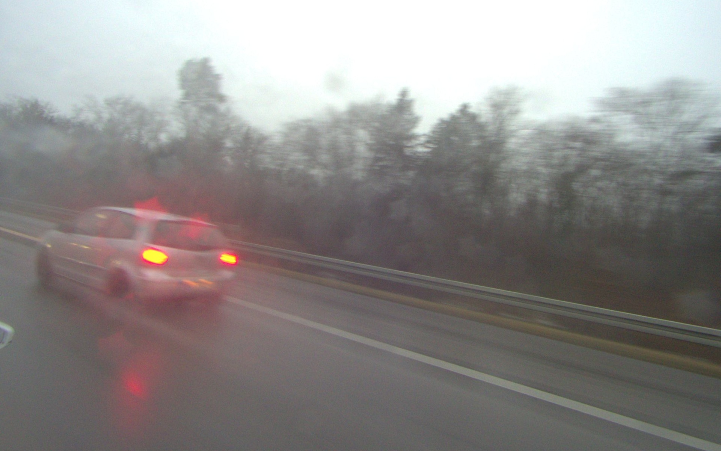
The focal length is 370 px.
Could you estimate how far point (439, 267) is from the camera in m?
13.6

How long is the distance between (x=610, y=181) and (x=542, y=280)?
2745 cm

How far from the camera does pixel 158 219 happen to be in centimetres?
504

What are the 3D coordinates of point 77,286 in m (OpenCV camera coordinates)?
(-4.20, 0.73, 5.46)

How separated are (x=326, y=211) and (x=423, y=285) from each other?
897 inches

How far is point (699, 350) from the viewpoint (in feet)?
33.1

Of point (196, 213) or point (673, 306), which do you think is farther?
point (673, 306)

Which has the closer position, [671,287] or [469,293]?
[469,293]

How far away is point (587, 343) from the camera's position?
7.90 metres

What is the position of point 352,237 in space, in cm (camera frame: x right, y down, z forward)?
(-43, 9, 1609)

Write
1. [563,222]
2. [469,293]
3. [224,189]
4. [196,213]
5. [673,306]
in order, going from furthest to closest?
[563,222]
[673,306]
[469,293]
[224,189]
[196,213]

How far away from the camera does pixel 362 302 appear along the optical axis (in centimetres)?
903

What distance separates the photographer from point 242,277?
194 inches

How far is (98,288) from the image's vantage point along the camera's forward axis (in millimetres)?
5213

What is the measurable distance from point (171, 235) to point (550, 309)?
7535mm

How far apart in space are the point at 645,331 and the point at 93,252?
973cm

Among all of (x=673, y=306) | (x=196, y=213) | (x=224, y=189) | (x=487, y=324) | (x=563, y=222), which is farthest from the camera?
(x=563, y=222)

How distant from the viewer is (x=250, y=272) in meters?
5.06

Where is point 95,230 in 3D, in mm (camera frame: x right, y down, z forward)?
(-3921, -64, 5449)

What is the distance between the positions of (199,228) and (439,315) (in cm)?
595

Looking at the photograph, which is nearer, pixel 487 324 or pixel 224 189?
pixel 224 189

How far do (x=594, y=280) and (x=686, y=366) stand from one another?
4.28m

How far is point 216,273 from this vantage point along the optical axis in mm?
4602
